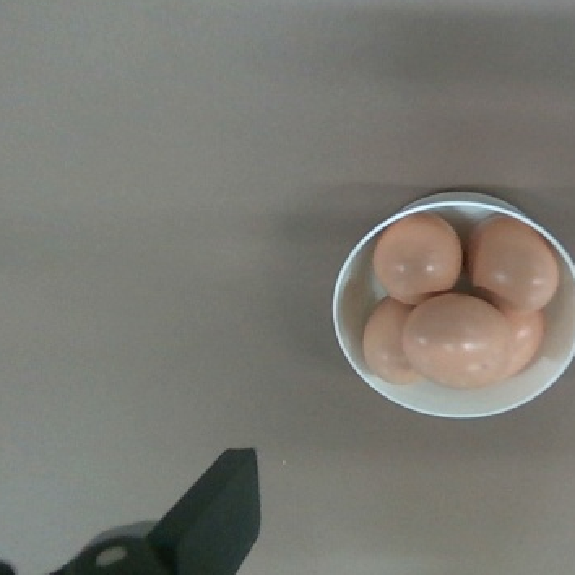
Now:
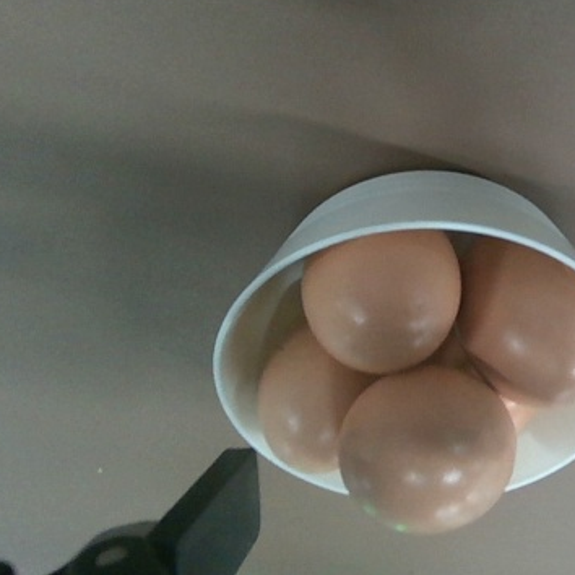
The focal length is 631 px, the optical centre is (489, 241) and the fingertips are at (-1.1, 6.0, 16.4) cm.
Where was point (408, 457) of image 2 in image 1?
[442, 337]
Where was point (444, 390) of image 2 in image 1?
[459, 303]
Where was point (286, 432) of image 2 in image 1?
[382, 362]
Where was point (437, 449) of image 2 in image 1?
[457, 331]
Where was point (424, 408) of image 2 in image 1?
[447, 311]
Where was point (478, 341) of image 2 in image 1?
[478, 277]
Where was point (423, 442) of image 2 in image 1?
[449, 328]
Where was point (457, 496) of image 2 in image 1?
[477, 358]
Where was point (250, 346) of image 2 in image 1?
[356, 319]
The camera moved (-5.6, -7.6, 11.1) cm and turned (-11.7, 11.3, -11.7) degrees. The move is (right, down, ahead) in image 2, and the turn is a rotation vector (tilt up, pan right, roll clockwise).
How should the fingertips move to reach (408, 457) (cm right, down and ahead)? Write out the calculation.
Match in image 1: (442, 337)
Lens distortion: small
With the camera's turn undone = (442, 337) rotated by (11.7, -11.3, 11.7) degrees = (309, 184)
Disparity in y = 184 − 457 = -273 px
Pixels from centre = 184 − 241 = -57 px
Depth = (focal length × move down − pixels from centre × move ahead) / disparity = (631 × (-7.6) − (-57) × 11.1) / (-273) = (-4795.6 − (-632.7)) / (-273) = -4162.9 / (-273) = 15.2 cm
Right of the camera = (x − centre x) × depth / focal length = (408 − 489) × 15.2 / 631 = -2.0 cm
Down from the camera = (y − centre y) × depth / focal length = (457 − 241) × 15.2 / 631 = 5.2 cm
Offset = (right, down, depth) − fingertips = (-2.0, 5.2, 15.2) − (-1.1, 6.0, 16.4) = (-0.9, -0.8, -1.2) cm
Would closing now pinch that exact spot? yes
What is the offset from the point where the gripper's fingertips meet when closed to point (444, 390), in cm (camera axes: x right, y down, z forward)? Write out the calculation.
Match in image 1: (459, 303)
Lens distortion: small
With the camera's turn undone = (459, 303) rotated by (11.7, -11.3, 11.7) degrees = (333, 153)
Disparity in y = 153 − 390 = -237 px
Pixels from centre = 153 − 241 = -88 px
Depth = (focal length × move down − pixels from centre × move ahead) / disparity = (631 × (-7.6) − (-88) × 11.1) / (-237) = (-4795.6 − (-976.8)) / (-237) = -3818.8 / (-237) = 16.1 cm
Right of the camera = (x − centre x) × depth / focal length = (444 − 489) × 16.1 / 631 = -1.1 cm
Down from the camera = (y − centre y) × depth / focal length = (390 − 241) × 16.1 / 631 = 3.8 cm
Offset = (right, down, depth) − fingertips = (-1.1, 3.8, 16.1) − (-1.1, 6.0, 16.4) = (0.0, -2.2, -0.3) cm
Would closing now pinch that exact spot? no
